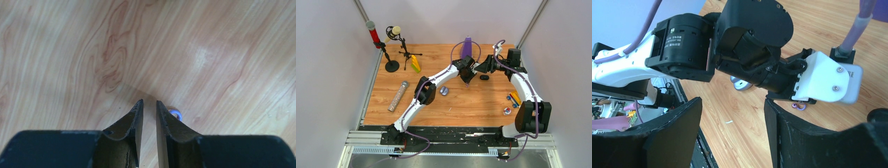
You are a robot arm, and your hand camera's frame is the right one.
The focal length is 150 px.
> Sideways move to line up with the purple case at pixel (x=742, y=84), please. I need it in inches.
right: 0.6in
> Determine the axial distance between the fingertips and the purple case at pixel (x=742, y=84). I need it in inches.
around 7.1in
